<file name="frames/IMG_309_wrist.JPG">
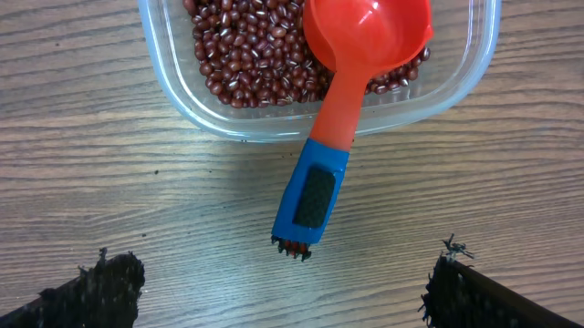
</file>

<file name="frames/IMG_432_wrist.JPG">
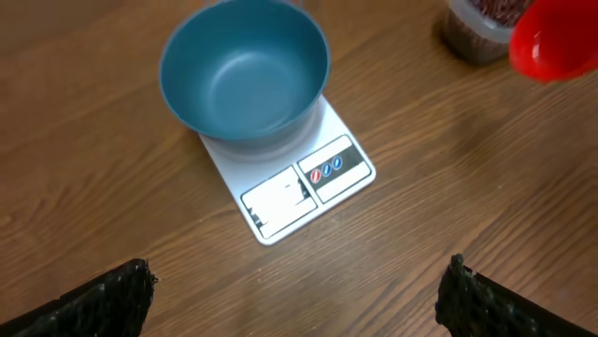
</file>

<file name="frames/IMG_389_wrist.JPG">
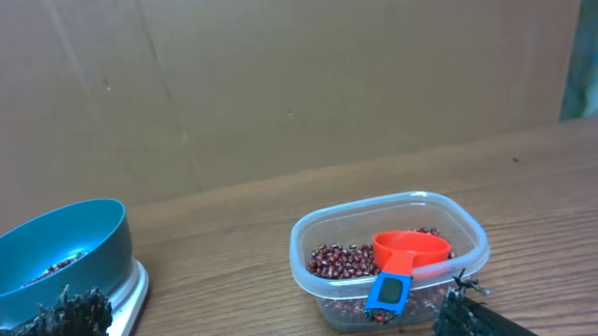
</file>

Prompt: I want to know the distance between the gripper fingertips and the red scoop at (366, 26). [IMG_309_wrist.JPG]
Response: approximately 4.6in

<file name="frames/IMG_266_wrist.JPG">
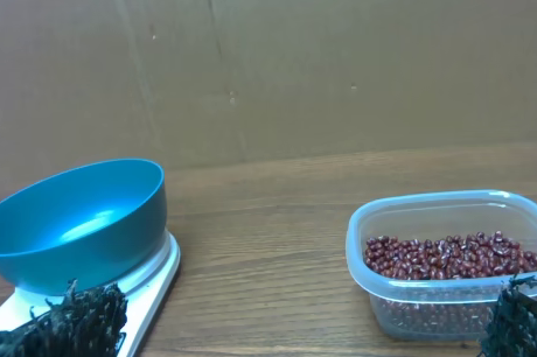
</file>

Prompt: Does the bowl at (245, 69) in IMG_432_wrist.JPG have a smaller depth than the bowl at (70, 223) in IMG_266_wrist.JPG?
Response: yes

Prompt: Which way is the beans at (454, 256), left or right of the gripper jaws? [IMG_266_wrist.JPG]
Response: right

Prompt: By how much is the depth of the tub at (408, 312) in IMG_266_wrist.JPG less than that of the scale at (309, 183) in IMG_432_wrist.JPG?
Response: 2.7in

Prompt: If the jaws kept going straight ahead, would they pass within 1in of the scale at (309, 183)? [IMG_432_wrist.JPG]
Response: no

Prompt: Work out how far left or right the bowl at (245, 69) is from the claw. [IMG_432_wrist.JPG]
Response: 2.6in to the left

